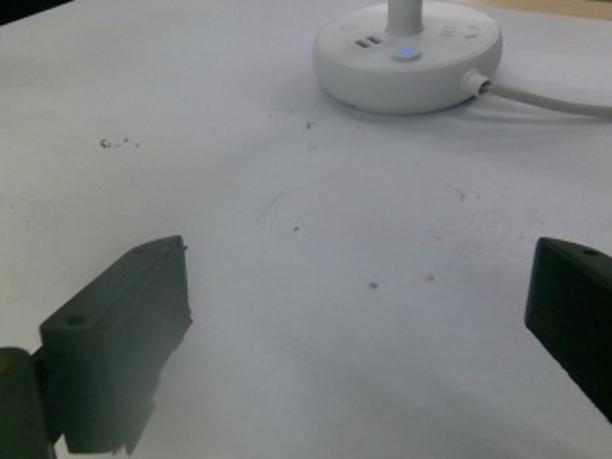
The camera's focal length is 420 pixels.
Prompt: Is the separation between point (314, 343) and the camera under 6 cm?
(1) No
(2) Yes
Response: 1

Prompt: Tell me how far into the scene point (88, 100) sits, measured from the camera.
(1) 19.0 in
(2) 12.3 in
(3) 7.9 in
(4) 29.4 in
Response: 2

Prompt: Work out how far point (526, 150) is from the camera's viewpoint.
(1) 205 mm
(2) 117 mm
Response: 1

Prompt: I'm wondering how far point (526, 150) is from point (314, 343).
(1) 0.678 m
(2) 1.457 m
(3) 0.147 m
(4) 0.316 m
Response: 3

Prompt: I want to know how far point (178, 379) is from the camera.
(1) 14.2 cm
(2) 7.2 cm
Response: 1

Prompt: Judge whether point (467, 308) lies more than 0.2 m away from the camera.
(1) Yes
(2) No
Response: 2

